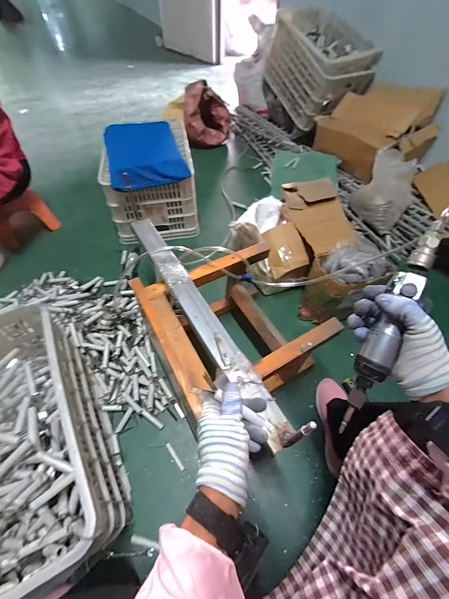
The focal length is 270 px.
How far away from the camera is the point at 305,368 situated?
0.830m

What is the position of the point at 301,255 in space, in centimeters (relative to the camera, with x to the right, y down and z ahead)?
(26.2, -14.9, 93.5)

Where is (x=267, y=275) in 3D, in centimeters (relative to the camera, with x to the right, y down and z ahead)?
(15.1, -8.6, 96.5)

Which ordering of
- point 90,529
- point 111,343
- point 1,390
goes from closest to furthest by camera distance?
point 90,529, point 1,390, point 111,343

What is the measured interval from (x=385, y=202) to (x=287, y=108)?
89.7 cm

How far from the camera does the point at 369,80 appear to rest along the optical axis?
4.336 feet

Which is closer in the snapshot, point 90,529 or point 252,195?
point 90,529

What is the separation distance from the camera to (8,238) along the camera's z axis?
1.129 m

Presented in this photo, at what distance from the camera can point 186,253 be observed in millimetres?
769

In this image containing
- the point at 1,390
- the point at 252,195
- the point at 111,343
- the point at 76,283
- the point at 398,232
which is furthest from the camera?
the point at 252,195

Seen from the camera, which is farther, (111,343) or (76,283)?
(76,283)

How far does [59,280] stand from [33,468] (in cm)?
68.9

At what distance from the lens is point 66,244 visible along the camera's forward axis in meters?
1.115

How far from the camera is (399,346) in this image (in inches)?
13.05

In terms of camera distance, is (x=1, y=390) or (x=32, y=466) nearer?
(x=32, y=466)

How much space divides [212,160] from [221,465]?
5.679 feet

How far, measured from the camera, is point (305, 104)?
1.475 m

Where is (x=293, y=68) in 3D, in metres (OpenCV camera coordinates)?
(0.371, -1.251, 1.480)

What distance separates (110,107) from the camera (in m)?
2.123

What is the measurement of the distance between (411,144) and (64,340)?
155.1cm

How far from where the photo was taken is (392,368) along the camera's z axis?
1.110 ft

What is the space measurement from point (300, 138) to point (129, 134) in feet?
3.229

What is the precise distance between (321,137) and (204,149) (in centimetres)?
67.9
